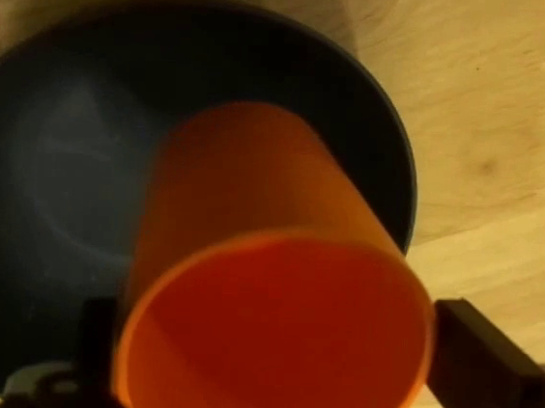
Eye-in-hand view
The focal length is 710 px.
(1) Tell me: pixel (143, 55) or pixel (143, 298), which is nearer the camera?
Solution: pixel (143, 298)
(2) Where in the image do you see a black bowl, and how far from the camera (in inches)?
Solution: (49, 197), 10.7 inches
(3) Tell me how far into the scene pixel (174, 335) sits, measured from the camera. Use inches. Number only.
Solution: 7.6
